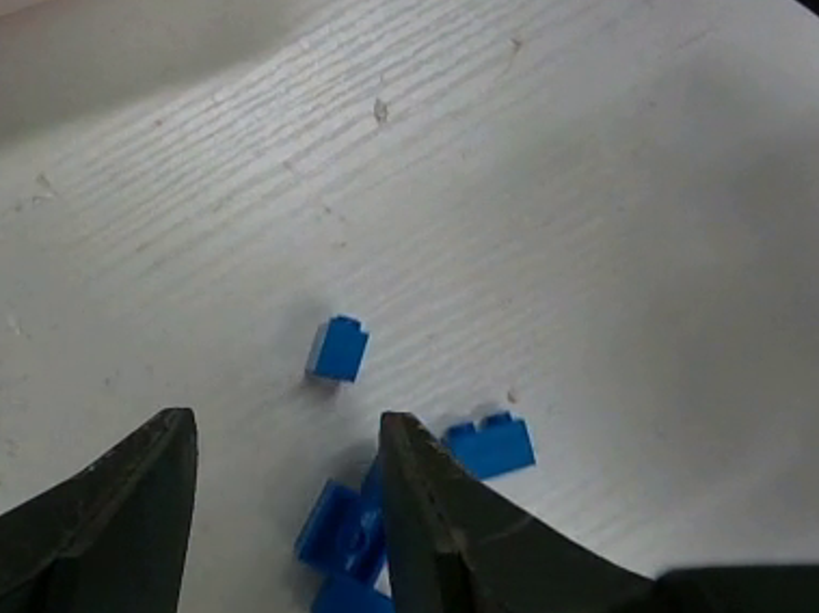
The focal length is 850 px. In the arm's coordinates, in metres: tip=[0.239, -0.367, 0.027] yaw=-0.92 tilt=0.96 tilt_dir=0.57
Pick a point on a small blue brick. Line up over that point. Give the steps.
Small blue brick: pixel (338, 352)
Going straight down, the gripper lands at: (290, 426)
Gap right in the picture ≈ 0.008 m
Gap up in the picture ≈ 0.014 m
Picture right, in the arm's axes = (cos(yaw), sin(yaw)) = (cos(-0.92), sin(-0.92)) = (0.606, -0.796)
Picture up, in the arm's axes = (-sin(yaw), cos(yaw)) = (0.796, 0.606)
Move = gap right × picture right + gap up × picture up = 0.008 × (0.606, -0.796) + 0.014 × (0.796, 0.606) = (0.016, 0.002) m
Target = tip + move = (0.239, -0.367) + (0.016, 0.002) = (0.255, -0.365) m
Length of the move = √(0.016² + 0.002²) = 0.016 m
Lined up already (within 0.02 m)? 0.016 < 0.02, so yes
